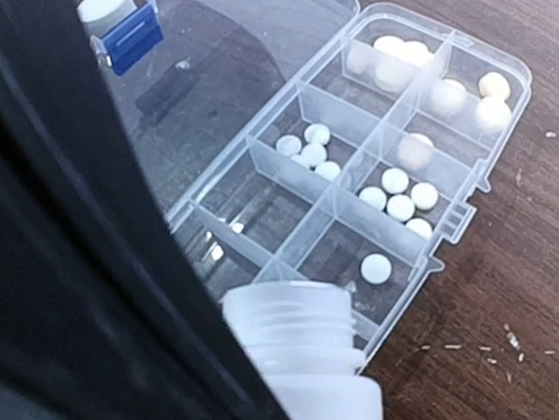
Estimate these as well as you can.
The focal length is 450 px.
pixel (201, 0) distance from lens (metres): 0.194
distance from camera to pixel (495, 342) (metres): 0.109
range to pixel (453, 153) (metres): 0.137
